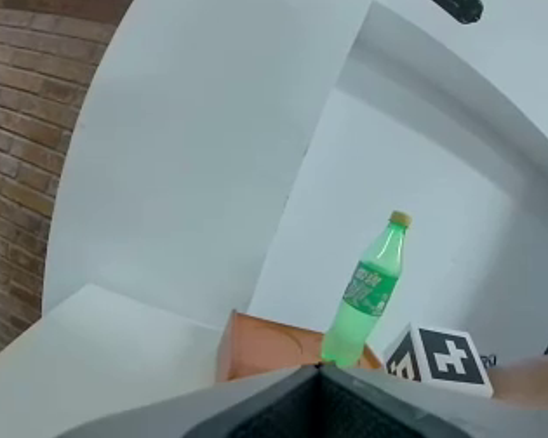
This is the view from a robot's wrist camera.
measured distance the green bottle at (364, 294) to the spot at (531, 174) (metres): 0.896
the spot at (287, 143) distance from the spot at (244, 160) (metres): 0.078
the green bottle at (364, 294) vs the spot at (434, 110) closest: green bottle at (364, 294)
which nearer the spot at (531, 174) or the spot at (94, 204): spot at (94, 204)
